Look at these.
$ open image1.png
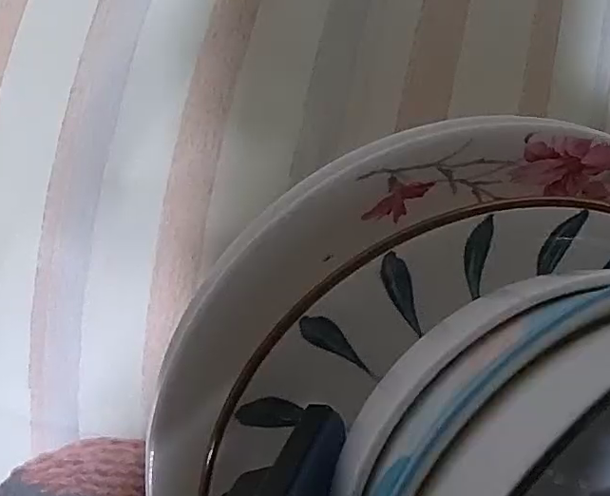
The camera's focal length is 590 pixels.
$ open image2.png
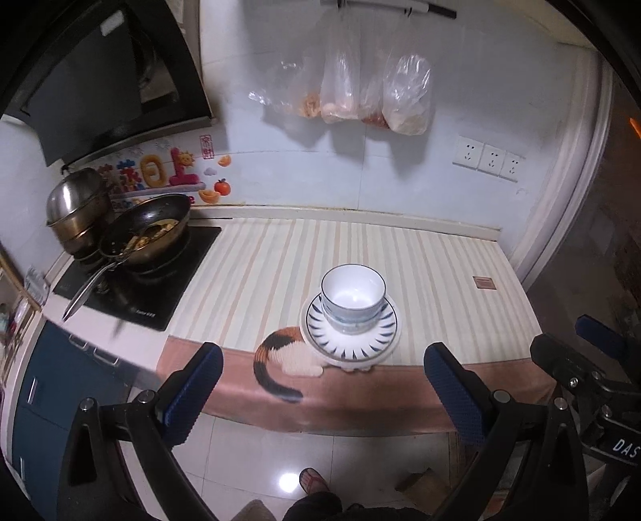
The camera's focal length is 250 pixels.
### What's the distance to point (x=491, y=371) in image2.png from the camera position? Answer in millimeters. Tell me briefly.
Roughly 443 mm.

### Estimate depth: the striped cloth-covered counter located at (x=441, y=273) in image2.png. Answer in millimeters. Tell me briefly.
663 mm.

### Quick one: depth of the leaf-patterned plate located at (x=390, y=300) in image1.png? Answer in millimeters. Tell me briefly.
About 156 mm from the camera.

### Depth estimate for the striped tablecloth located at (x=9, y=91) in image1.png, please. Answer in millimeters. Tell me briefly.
The striped tablecloth located at (x=9, y=91) in image1.png sits about 168 mm away.

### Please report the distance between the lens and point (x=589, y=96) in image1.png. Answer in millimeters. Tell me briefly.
Somewhere near 184 mm.

